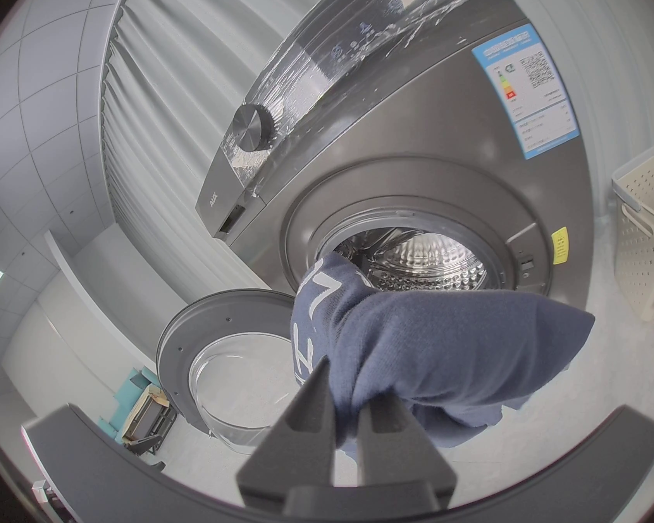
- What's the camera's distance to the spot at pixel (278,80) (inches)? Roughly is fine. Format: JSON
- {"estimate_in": 6}
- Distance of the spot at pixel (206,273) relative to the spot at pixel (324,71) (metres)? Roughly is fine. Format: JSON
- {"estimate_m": 2.20}
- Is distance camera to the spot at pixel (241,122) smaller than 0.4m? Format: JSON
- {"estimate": true}
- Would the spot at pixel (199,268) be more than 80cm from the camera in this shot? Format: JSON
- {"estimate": true}
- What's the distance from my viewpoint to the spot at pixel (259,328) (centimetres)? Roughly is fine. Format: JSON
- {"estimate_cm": 39}
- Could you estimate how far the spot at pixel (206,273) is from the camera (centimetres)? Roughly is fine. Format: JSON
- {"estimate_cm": 192}
